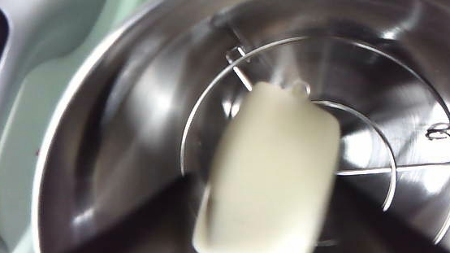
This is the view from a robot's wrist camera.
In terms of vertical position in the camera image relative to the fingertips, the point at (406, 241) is further down.
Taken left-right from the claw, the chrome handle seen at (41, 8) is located 2.6 inches left.
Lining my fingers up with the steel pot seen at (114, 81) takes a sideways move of 1.6 inches left.
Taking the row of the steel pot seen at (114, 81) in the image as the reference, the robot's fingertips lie below it.
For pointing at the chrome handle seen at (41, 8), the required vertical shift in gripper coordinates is up.
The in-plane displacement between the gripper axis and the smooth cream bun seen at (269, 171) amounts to 0.1 inches right and 0.7 inches up.
